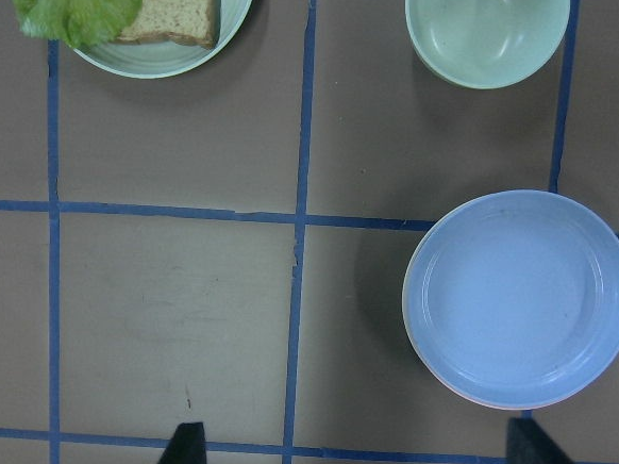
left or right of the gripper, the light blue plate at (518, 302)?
right

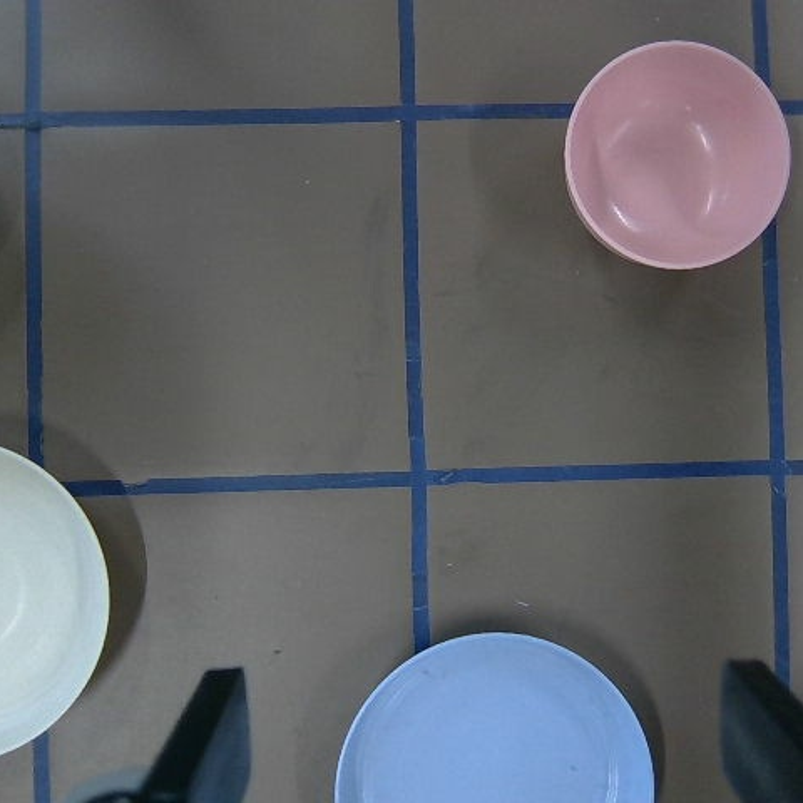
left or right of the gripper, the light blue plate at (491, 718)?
right

